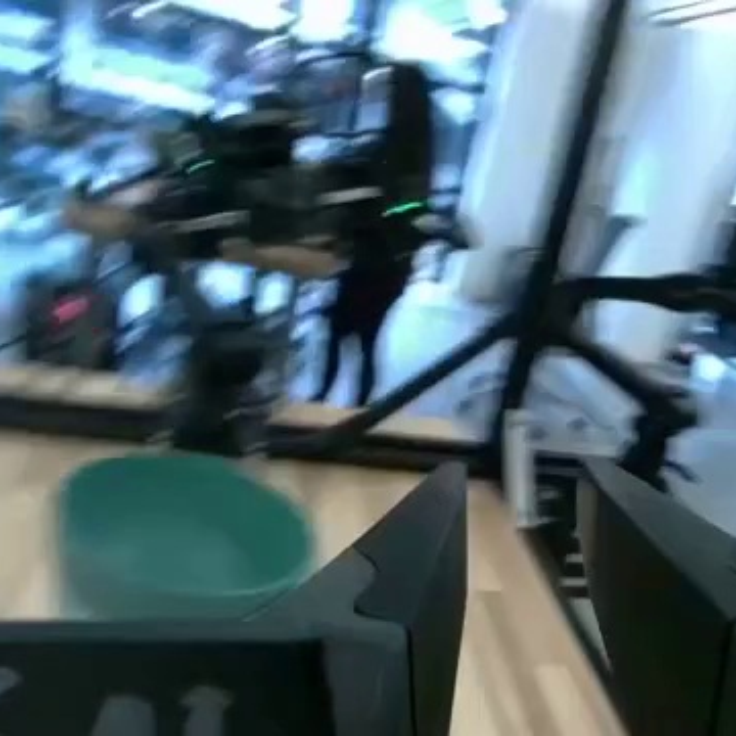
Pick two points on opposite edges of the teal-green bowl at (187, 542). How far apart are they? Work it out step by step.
Actual size ≈ 13.9 cm
Opposite edges: (58, 536), (311, 536)
Size in the image = 311 - 58 = 253 px
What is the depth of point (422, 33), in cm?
423.6
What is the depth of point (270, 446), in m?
0.827
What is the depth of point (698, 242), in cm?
478.2
